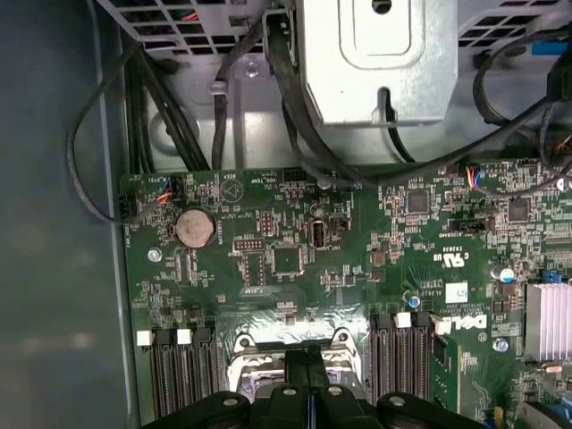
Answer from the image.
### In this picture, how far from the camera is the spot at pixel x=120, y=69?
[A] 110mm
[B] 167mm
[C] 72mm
B

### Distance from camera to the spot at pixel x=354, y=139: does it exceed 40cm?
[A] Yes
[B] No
B

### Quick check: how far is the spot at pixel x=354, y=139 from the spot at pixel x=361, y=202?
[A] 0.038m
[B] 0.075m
A

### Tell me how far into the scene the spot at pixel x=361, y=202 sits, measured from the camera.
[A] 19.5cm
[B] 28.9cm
A

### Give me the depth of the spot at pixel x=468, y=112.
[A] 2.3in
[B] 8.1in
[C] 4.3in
B

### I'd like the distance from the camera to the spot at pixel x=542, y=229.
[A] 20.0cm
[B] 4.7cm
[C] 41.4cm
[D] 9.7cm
A

